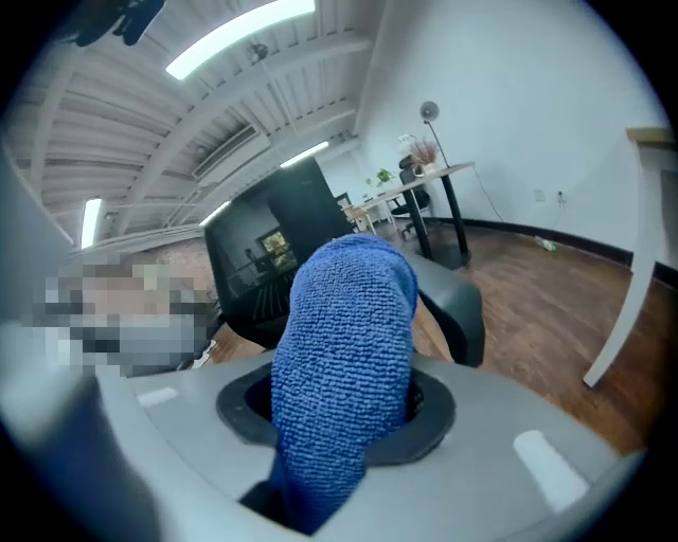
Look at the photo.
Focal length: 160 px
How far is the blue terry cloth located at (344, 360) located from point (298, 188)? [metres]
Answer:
~0.49 meters
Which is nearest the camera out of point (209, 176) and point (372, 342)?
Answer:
point (372, 342)
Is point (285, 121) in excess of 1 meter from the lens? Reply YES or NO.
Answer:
YES
